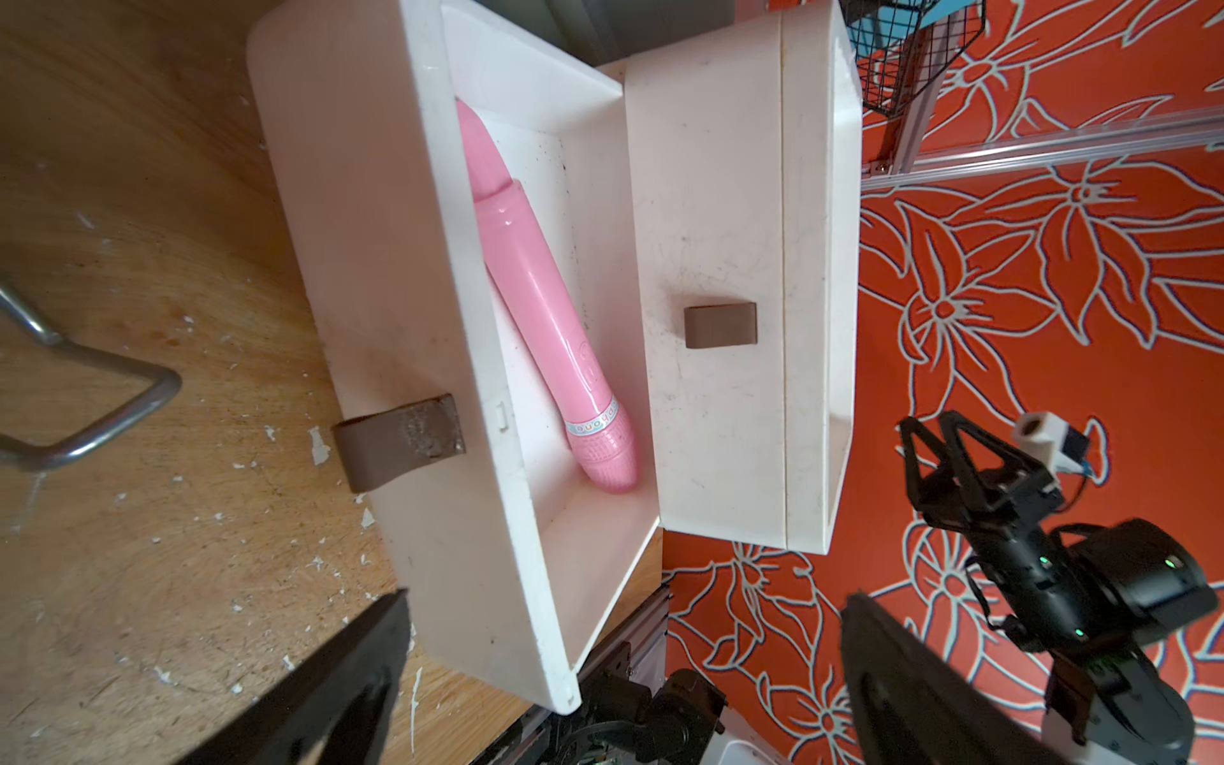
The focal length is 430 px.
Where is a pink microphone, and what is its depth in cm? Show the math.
Location: (550, 317)
Edges: (508, 312), (565, 285)
Size in the image = sqrt((565 - 508)**2 + (312 - 285)**2) = 63 px
Real size ~ 3.4 cm
Distance from the camera = focal length * real size / size in the image = 430 * 3.4 / 63 = 23.2 cm
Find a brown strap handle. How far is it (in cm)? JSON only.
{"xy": [404, 440], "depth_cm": 13.6}
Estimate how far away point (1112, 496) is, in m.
0.60
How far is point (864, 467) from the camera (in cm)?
72.7
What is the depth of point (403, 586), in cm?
19.4
